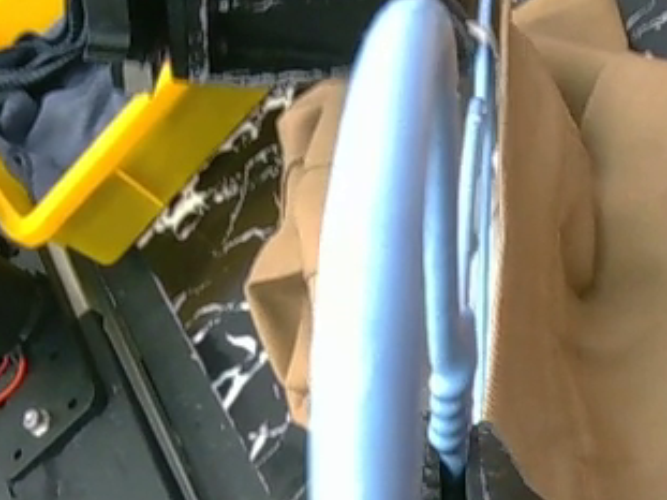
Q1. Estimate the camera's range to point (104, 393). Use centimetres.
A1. around 45.5 cm

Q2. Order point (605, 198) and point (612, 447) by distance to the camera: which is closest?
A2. point (612, 447)

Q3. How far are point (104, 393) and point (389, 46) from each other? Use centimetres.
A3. around 41.9 cm

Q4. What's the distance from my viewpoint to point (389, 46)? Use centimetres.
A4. around 6.6 cm

